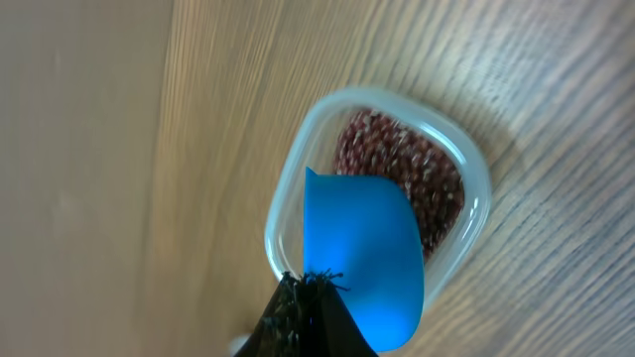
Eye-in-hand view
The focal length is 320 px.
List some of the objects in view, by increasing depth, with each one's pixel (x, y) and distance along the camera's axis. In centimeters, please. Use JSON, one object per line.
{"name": "dark red beans", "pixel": [371, 143], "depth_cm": 20.9}
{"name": "clear plastic container", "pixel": [315, 143], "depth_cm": 21.1}

